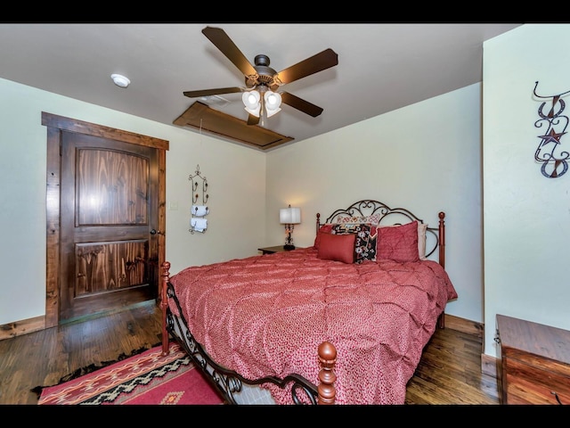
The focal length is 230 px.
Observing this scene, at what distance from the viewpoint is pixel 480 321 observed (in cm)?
224

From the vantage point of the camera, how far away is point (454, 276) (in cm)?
240

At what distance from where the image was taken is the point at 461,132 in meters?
2.37

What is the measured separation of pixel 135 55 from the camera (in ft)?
6.21

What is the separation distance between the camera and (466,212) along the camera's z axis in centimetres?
234

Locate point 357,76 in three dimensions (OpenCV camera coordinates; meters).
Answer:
(0.69, -1.30, 2.15)

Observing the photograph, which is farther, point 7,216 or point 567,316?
point 7,216

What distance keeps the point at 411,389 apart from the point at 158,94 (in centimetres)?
347

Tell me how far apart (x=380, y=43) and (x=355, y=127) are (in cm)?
152

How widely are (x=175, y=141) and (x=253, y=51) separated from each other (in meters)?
2.09

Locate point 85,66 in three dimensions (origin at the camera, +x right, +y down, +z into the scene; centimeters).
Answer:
(-177, -131, 203)

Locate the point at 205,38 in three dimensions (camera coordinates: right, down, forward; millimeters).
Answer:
(-599, -1315, 1715)

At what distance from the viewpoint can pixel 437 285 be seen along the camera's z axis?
1.92 m

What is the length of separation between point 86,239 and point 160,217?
0.83m

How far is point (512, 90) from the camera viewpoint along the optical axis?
162 cm

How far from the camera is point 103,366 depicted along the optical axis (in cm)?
181

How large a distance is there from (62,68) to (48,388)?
8.51 ft

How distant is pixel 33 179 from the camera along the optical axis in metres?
2.41

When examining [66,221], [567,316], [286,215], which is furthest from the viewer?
[286,215]

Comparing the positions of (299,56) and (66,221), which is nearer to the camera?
(299,56)

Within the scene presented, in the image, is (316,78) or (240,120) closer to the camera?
(316,78)

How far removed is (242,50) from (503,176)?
218 cm

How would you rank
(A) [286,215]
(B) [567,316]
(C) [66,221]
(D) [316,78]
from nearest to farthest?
(B) [567,316], (D) [316,78], (C) [66,221], (A) [286,215]
